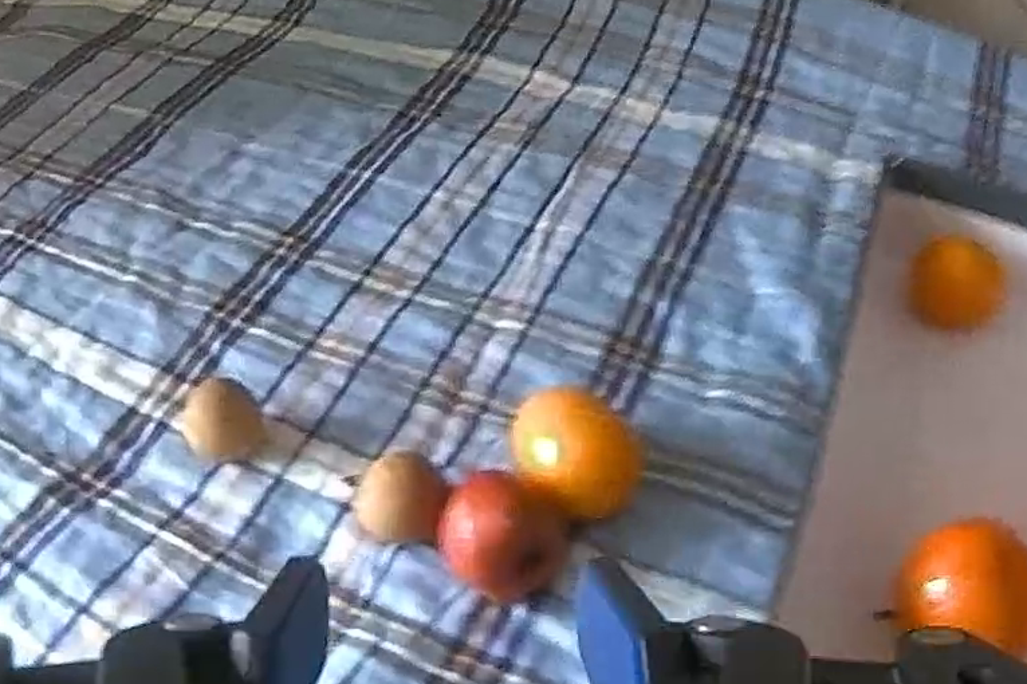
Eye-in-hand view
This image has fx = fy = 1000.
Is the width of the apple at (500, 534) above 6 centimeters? No.
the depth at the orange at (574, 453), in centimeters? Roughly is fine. The camera is 25 centimeters from the orange at (574, 453).
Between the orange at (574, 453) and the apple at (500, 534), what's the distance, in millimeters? Straight line: 31 millimeters.
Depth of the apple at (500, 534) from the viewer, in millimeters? The apple at (500, 534) sits about 237 millimeters away.
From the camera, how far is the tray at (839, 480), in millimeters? I'd estimate 266 millimeters.
